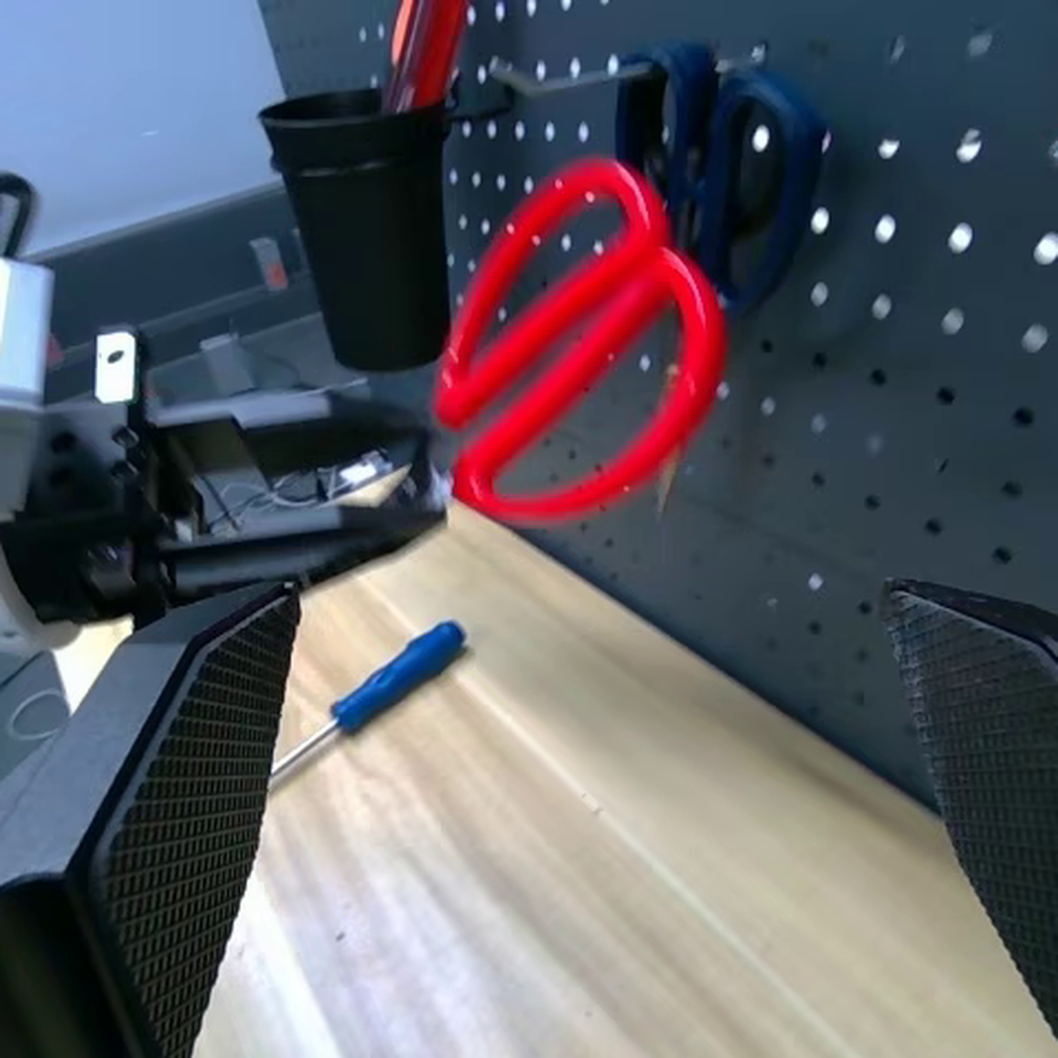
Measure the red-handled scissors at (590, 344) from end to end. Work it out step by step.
Physical size ~ 8.8 cm
Edge pixels: (503, 519), (661, 204)
Size in pixels = sqrt((661 - 503)**2 + (519 - 204)**2) = 352 px
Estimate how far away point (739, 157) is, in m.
0.26
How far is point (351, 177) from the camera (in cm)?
35.7
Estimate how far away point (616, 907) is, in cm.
33.9
